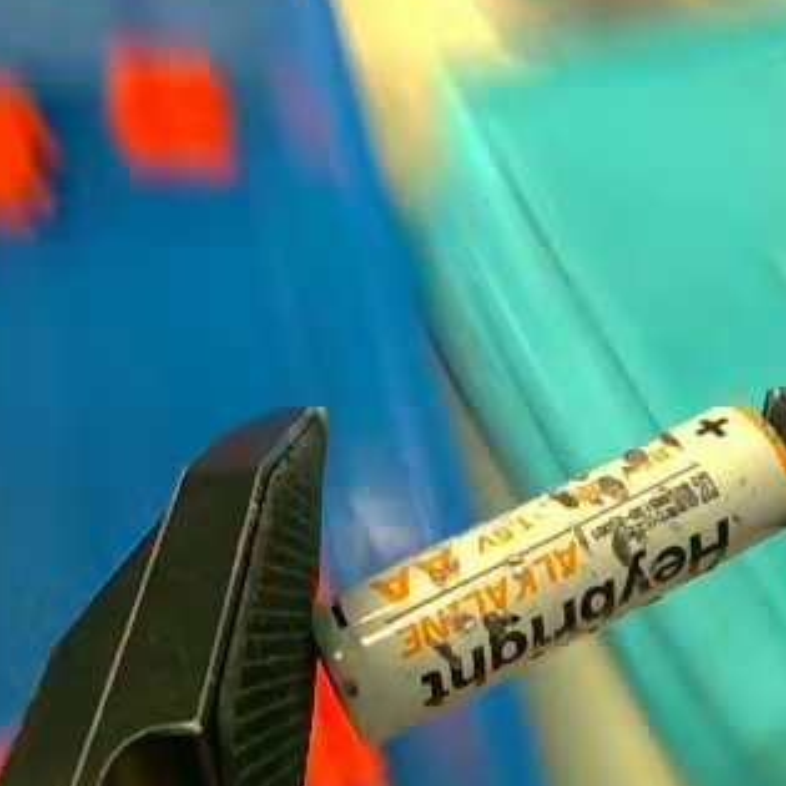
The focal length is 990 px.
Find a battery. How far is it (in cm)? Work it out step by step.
Location: (557, 572)
Edges: (334, 681), (784, 449)
Apparent span = √((784 − 334)² + (681 − 449)²) = 506 px
Real span ≈ 4.8 cm
Depth = focal length × real span ÷ apparent span = 990 × 4.8 ÷ 506 = 9.4 cm
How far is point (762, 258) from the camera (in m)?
0.239
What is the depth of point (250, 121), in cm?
29.4
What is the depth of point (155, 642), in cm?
6.5
